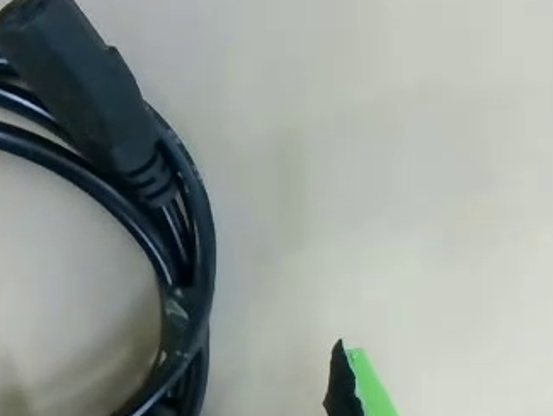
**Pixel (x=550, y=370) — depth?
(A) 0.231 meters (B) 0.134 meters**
(A)

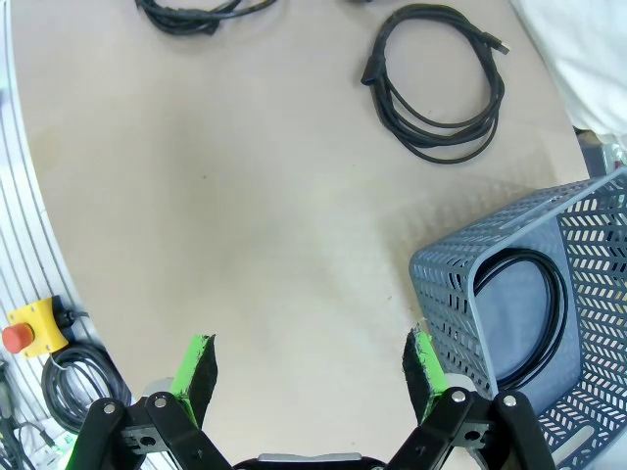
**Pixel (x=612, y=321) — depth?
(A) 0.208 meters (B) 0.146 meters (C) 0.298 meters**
(C)

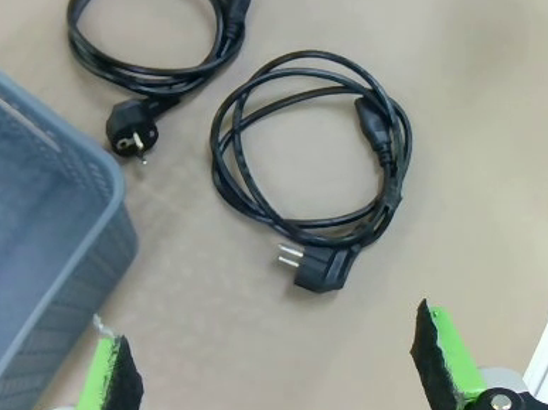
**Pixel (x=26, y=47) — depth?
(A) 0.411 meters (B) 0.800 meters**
(A)

